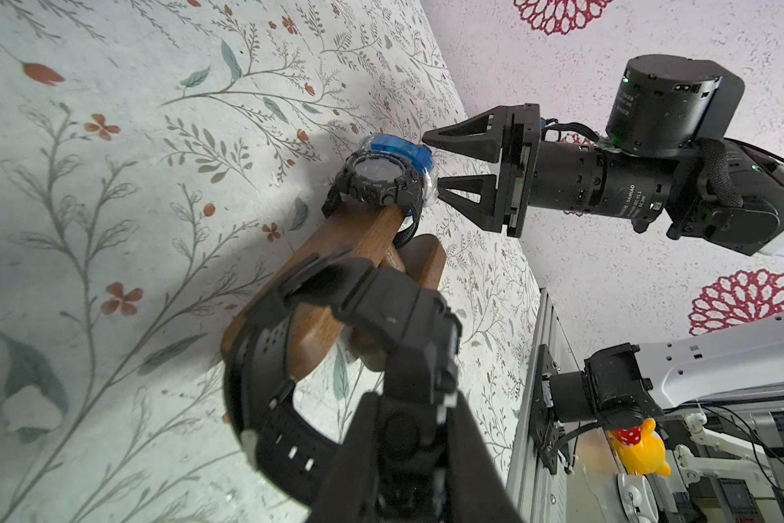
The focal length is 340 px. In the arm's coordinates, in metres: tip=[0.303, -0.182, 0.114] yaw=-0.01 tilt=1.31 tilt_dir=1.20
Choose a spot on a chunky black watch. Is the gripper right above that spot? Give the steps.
Chunky black watch: at (380, 178)
Going straight down, the gripper lands at: (221, 441)
Error right in the picture ≈ 0.030 m
Error up in the picture ≈ 0.138 m
Picture right, in the arm's axes = (cos(yaw), sin(yaw)) = (cos(-0.01), sin(-0.01)) = (1.000, -0.010)
Picture up, in the arm's axes = (-sin(yaw), cos(yaw)) = (0.010, 1.000)
Move = error right * picture right + error up * picture up = 0.030 * (1.000, -0.010) + 0.138 * (0.010, 1.000) = (0.031, 0.138) m
New position = tip + move = (0.303, -0.182) + (0.031, 0.138) = (0.334, -0.044) m
Distance to move = sqrt(0.031^2 + 0.138^2) = 0.141 m
Lined up (within 0.02 m)? 0.141 >= 0.02, so no
